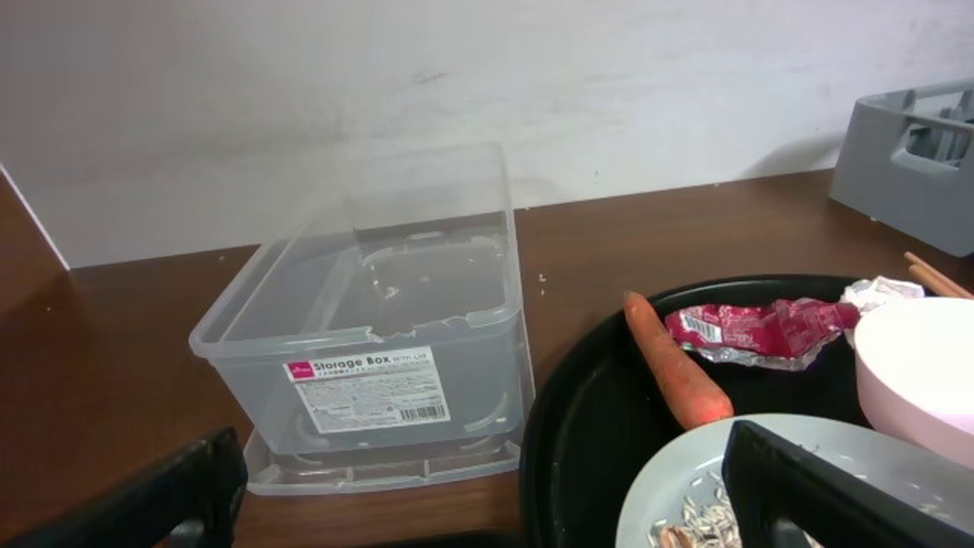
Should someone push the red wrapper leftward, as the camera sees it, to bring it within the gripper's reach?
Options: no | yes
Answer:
yes
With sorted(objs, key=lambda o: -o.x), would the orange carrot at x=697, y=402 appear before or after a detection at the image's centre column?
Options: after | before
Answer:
before
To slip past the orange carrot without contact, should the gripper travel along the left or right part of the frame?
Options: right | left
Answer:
left
